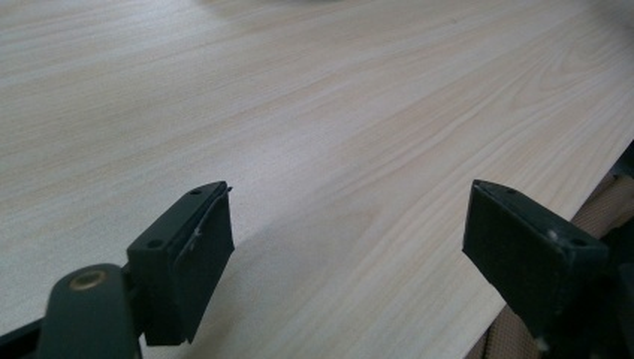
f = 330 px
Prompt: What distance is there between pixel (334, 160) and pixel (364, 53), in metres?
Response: 0.084 m.

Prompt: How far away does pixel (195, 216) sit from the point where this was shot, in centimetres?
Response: 7.6 cm.

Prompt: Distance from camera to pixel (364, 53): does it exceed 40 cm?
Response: No.

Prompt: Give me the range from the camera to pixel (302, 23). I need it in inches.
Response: 7.8 in.

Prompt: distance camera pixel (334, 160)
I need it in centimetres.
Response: 16.0 cm.

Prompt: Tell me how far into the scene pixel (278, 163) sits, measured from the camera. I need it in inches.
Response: 6.0 in.

